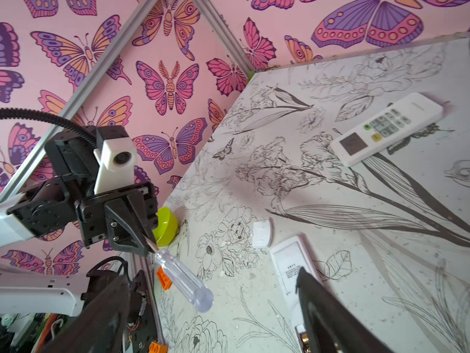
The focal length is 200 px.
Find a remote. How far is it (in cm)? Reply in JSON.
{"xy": [414, 112], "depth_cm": 28.3}
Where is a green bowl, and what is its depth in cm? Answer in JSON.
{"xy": [165, 232], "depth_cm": 53.0}
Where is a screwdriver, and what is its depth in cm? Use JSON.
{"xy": [183, 278], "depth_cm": 16.3}
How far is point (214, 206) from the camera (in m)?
0.518
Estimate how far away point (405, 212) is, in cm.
25.0
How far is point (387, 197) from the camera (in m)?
0.271
